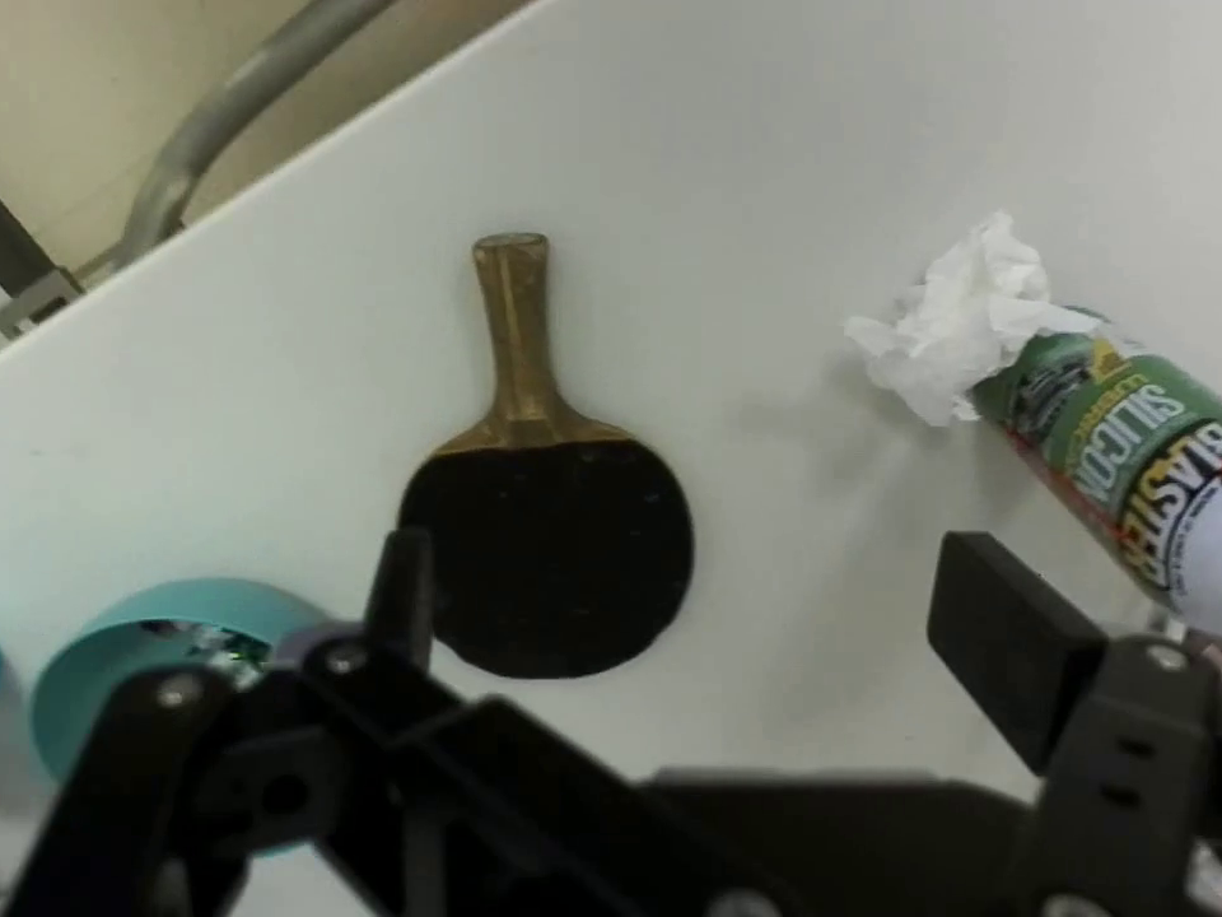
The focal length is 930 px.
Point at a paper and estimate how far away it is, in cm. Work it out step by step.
Position in the image: (975, 310)
Edge pixels: (887, 388), (1043, 269)
Apparent size = √((1043 − 887)² + (388 − 269)²) = 196 px
Real size ≈ 8.5 cm
Distance from the camera = focal length × real size ÷ apparent size = 930 × 8.5 ÷ 196 = 40.3 cm
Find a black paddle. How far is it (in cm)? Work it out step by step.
Position in the image: (545, 501)
Edge pixels: (403, 499), (620, 430)
Apparent size = √((620 − 403)² + (499 − 430)²) = 228 px
Real size ≈ 11.1 cm
Distance from the camera = focal length × real size ÷ apparent size = 930 × 11.1 ÷ 228 = 45.3 cm
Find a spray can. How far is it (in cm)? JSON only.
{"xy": [1179, 479], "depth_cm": 31.3}
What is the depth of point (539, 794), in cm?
8.5
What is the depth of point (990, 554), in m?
0.146
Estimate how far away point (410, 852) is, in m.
0.098
